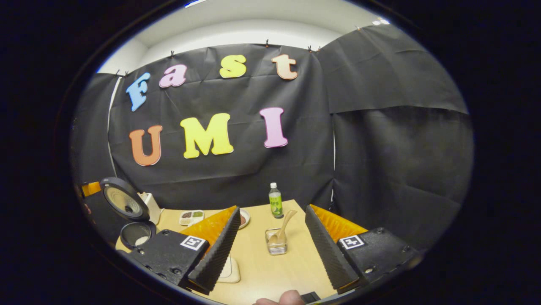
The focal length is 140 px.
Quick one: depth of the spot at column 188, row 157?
approximately 80.3 centimeters
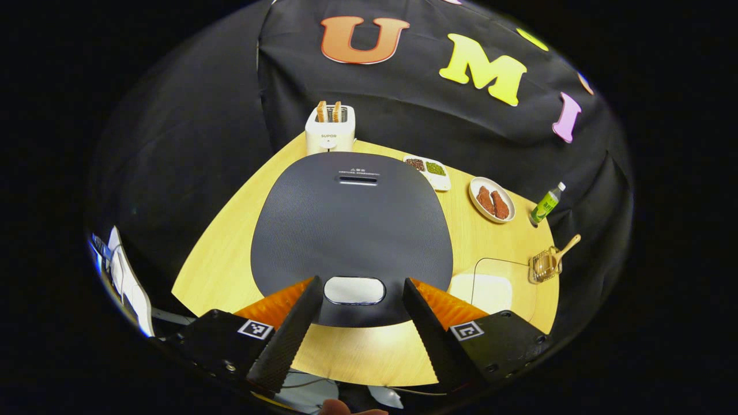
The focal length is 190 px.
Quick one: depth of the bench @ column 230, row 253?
approximately 29.2 centimeters
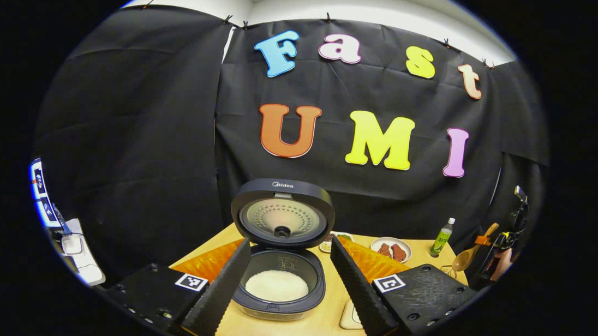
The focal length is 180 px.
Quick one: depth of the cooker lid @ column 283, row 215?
approximately 36.3 centimeters
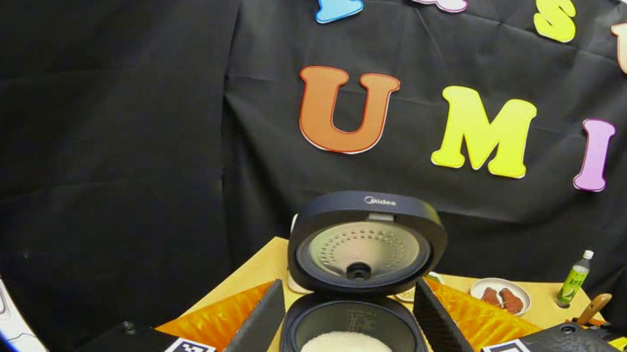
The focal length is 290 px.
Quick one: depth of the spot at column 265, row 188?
approximately 98.1 centimeters
